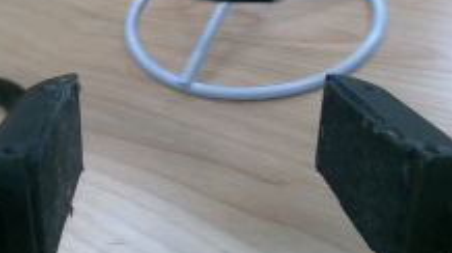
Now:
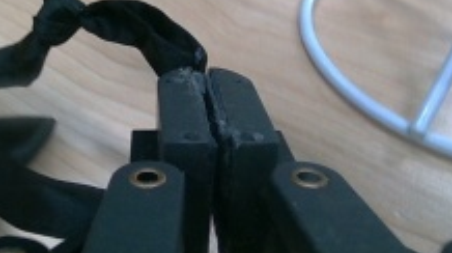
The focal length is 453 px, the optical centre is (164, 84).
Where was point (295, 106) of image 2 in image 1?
[109, 83]
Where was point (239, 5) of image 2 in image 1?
[85, 18]
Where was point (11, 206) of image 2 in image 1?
out of view
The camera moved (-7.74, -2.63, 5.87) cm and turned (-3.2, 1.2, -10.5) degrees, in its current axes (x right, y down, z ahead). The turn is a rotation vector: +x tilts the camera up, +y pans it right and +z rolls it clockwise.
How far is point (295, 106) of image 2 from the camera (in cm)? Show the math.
Same point in image 1: (109, 83)
Lens distortion: small
With the camera's turn undone = (109, 83) rotated by (3.2, -1.2, 10.5) degrees = (103, 47)
Disparity in x = 103 − 295 = -192 px
Pixels from centre = 103 − 164 = -61 px
Depth = (focal length × move right − pixels from centre × move ahead) / disparity = (453 × (-7.74) − (-61) × 5.87) / (-192) = (-3506.22 − (-358.07)) / (-192) = -3148.15 / (-192) = 16.4 cm
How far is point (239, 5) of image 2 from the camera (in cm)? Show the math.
Same point in image 1: (85, 18)
Lens distortion: small
With the camera's turn undone = (85, 18) rotated by (3.2, -1.2, 10.5) degrees = (90, -23)
Disparity in x = 90 − 239 = -149 px
Pixels from centre = 90 − 164 = -74 px
Depth = (focal length × move right − pixels from centre × move ahead) / disparity = (453 × (-7.74) − (-74) × 5.87) / (-149) = (-3506.22 − (-434.38)) / (-149) = -3071.84 / (-149) = 20.6 cm
